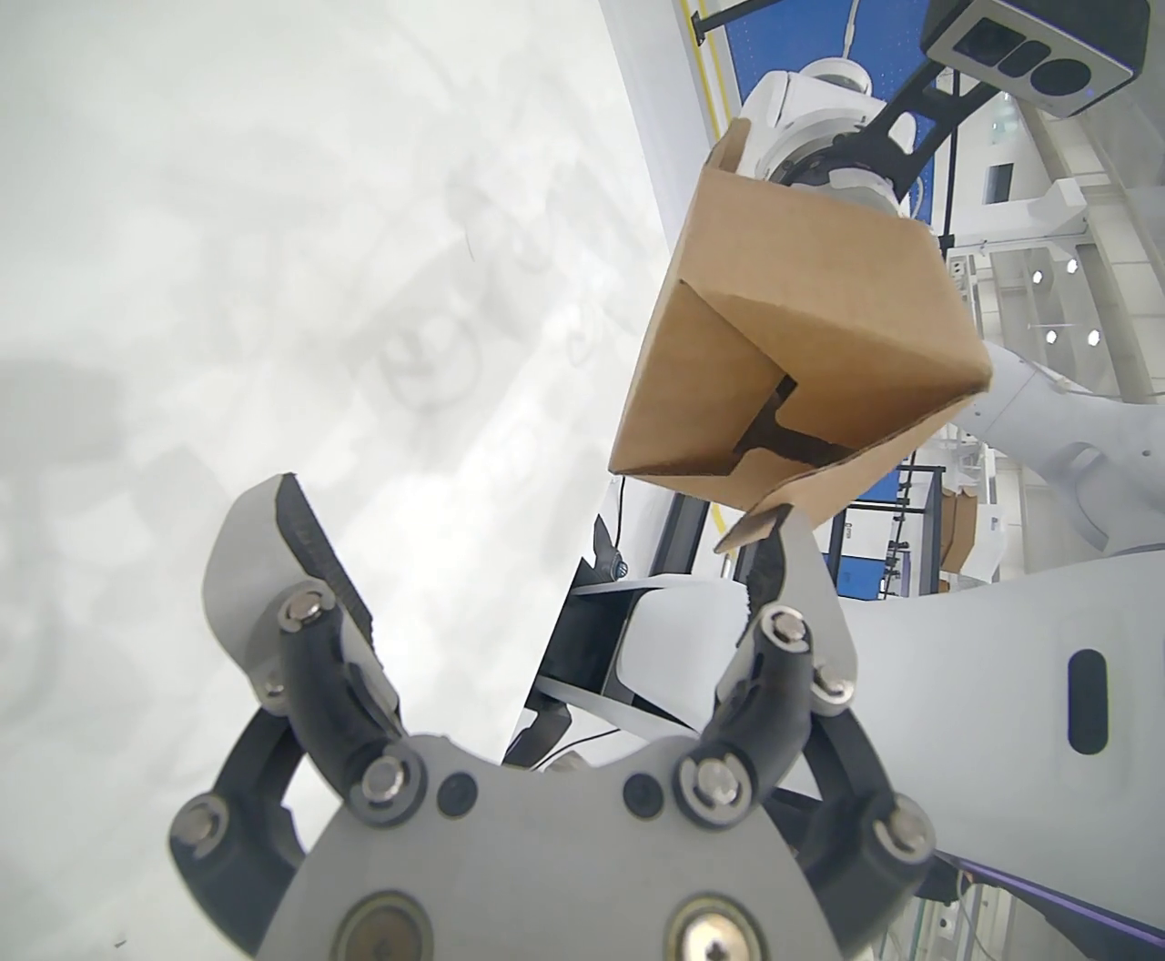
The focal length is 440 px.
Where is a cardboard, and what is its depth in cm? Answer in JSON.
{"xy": [811, 341], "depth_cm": 10.5}
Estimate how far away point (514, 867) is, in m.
0.05
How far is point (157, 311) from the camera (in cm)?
16.9
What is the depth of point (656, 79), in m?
1.86
